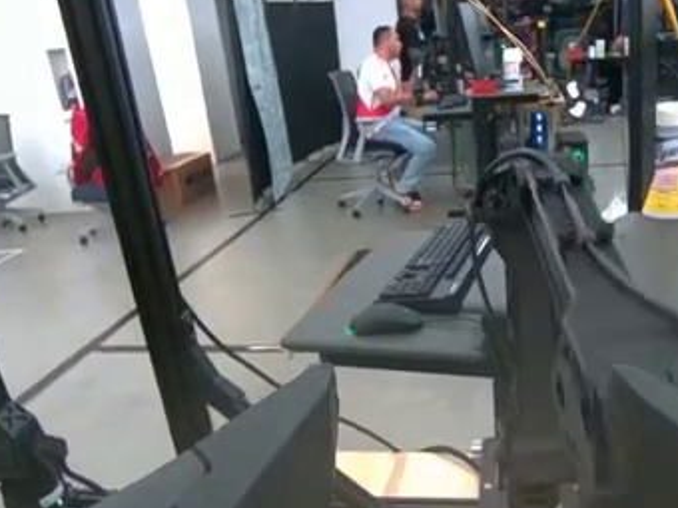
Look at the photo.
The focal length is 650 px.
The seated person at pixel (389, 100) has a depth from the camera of 462 cm.
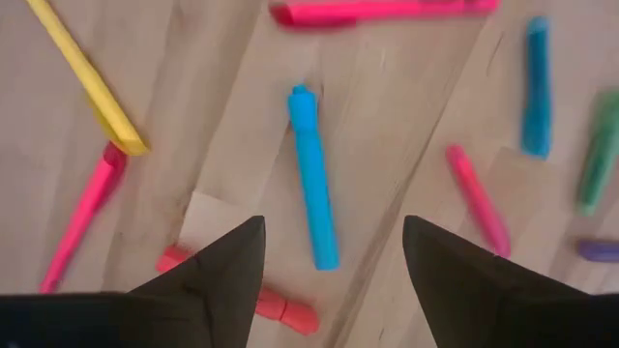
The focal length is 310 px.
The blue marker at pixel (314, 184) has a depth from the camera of 20 cm.
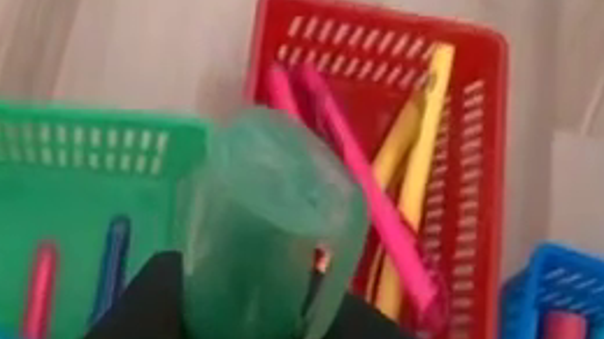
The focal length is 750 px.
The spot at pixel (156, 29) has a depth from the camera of 37 cm.
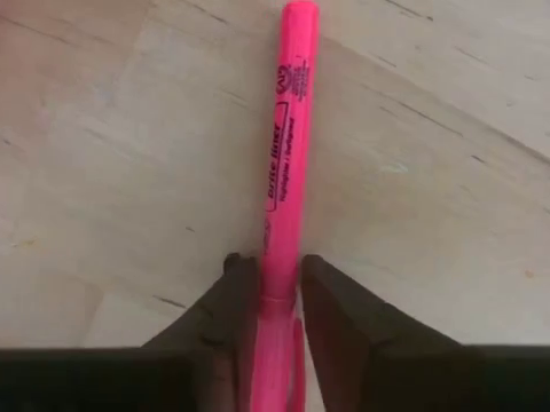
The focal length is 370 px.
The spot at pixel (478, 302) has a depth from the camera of 11 cm.
